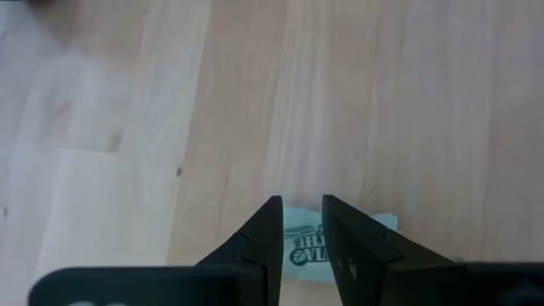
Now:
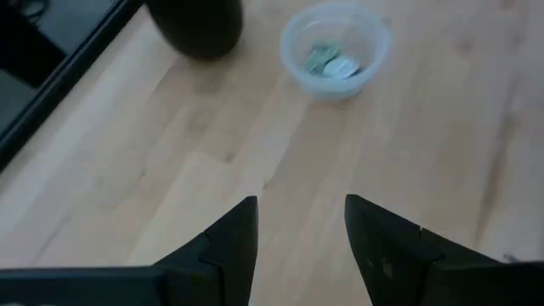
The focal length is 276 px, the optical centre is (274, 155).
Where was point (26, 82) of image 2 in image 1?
out of view
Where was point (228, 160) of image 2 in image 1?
[114, 146]
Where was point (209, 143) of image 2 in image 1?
[81, 128]
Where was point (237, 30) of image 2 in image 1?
out of view
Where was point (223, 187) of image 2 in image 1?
[116, 195]
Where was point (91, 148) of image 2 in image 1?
out of view
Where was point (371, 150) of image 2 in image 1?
[350, 36]
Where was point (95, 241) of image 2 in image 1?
out of view
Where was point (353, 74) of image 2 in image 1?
out of view
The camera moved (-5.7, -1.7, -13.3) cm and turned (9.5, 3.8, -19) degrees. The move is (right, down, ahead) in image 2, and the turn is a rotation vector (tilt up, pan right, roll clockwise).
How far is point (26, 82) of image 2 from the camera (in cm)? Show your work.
Same point in image 1: out of view, so can't triangulate
Depth by eye: about 139.9 cm
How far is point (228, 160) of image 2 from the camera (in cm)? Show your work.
Same point in image 1: (114, 146)
Lens distortion: small
Corrected for the turn = (114, 146) rotated by (-9.5, -3.8, 19) degrees = (95, 135)
Parallax in x = 95 - 228 = -133 px
Pixels from centre = 95 - 274 = -179 px
Depth = (focal length * move right - pixels from centre * move ahead) / parallax = (276 * (-5.7) - (-179) * (-13.3)) / (-133) = (-1573.2 - 2380.7) / (-133) = -3953.9 / (-133) = 29.7 cm
